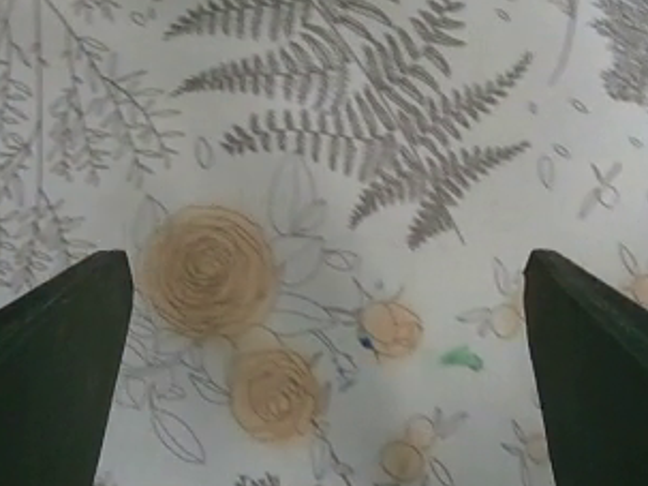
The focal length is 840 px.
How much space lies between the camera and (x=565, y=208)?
260 millimetres

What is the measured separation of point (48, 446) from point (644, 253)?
0.202 m

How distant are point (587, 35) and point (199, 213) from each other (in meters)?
0.134

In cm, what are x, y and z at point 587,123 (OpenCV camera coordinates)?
(8.3, -3.8, 26.0)

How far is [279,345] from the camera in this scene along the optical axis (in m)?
0.255

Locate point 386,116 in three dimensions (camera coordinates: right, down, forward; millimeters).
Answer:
(19, -39, 257)

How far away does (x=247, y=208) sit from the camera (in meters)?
0.255

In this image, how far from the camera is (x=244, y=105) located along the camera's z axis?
25.5cm

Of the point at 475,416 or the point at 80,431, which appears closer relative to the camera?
the point at 80,431

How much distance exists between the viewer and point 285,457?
25.4 cm

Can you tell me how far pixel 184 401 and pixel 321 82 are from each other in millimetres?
104

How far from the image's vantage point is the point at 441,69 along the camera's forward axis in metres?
0.258

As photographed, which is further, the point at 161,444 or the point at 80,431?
the point at 161,444

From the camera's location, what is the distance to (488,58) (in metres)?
0.259

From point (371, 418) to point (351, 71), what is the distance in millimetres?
105

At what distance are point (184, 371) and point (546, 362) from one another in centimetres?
14.0

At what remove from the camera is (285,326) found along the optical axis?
0.836ft

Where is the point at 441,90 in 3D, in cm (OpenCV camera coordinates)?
(3.7, -4.7, 25.8)

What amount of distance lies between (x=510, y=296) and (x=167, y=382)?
0.106 meters

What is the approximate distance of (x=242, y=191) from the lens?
0.835ft

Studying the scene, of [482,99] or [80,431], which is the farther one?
[482,99]
